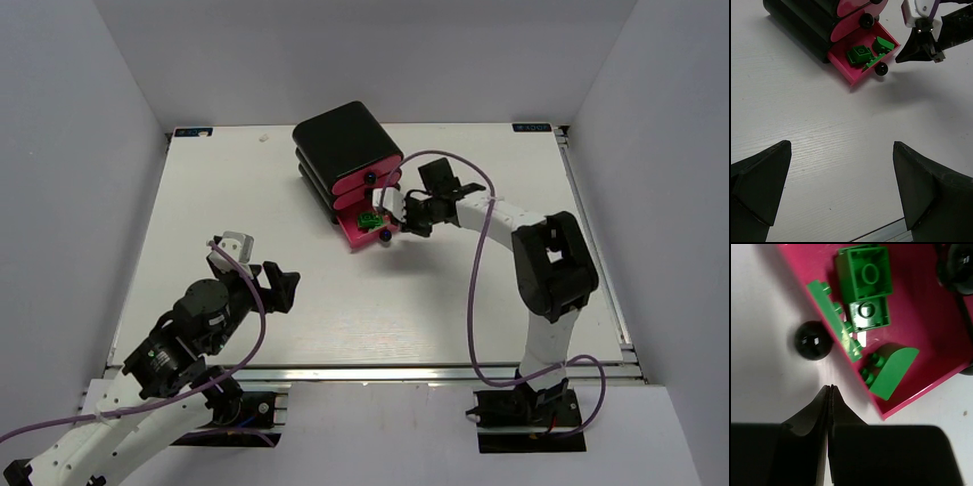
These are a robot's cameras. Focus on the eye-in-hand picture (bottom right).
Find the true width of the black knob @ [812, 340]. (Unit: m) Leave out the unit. 0.028
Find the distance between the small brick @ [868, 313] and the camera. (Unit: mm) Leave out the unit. 161
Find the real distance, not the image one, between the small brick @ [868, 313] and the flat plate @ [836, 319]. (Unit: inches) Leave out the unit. 1.5
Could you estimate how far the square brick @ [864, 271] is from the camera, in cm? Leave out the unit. 14.4
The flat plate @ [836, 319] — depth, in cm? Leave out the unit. 13.7
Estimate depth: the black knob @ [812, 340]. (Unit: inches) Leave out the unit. 5.6
